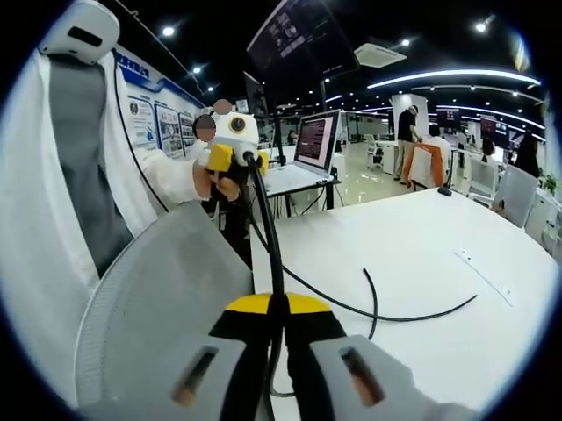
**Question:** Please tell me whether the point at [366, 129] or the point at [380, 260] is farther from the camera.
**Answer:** The point at [366, 129].

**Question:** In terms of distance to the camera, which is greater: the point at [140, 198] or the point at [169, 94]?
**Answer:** The point at [169, 94].

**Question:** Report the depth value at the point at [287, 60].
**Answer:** 54.3 cm.

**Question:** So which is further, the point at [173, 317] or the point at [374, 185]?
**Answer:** The point at [374, 185].

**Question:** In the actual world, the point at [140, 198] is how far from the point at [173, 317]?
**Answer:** 19.9 cm.

